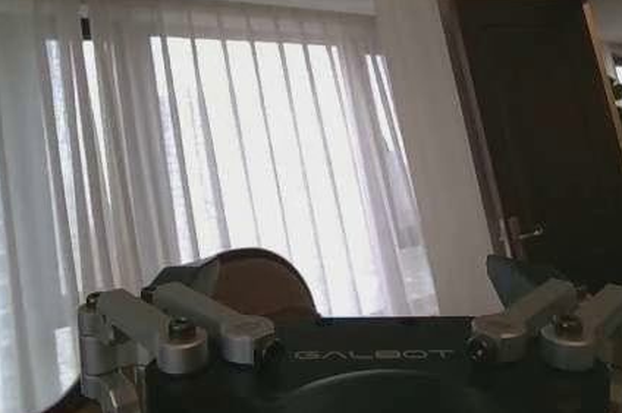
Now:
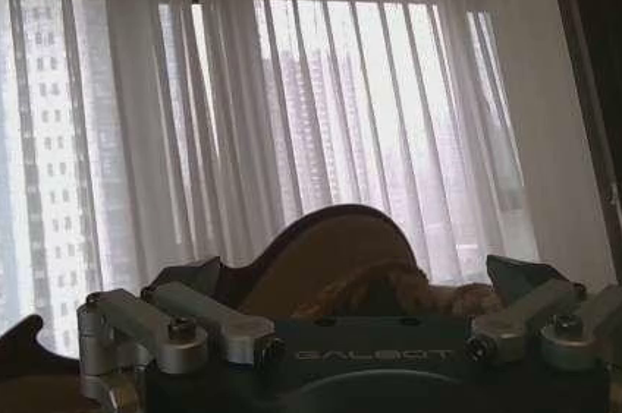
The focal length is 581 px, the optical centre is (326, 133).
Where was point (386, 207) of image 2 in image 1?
[285, 250]
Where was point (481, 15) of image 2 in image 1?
[379, 57]
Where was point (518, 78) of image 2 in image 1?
[413, 119]
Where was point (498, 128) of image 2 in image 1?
[396, 166]
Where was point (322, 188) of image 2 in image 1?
[219, 232]
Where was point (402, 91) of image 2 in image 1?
[302, 131]
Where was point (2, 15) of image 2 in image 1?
out of view
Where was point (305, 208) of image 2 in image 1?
[203, 252]
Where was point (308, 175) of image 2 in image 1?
[206, 218]
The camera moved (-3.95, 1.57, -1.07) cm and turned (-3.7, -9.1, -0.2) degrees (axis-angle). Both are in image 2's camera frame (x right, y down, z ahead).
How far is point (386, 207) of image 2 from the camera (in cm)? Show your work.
Match in image 1: (285, 250)
Lens distortion: small
Corrected for the turn = (285, 250) rotated by (3.7, 9.1, 0.2) degrees = (377, 211)
Shift in x = 377 - 386 = -9 px, too small to triangulate
Depth by eye: about 296.1 cm
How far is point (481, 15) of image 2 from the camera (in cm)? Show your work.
Match in image 1: (379, 57)
Lens distortion: small
Corrected for the turn = (379, 57) rotated by (3.7, 9.1, 0.2) degrees = (476, 16)
Shift in x = 476 - 481 = -5 px, too small to triangulate
Depth by eye: about 352.7 cm
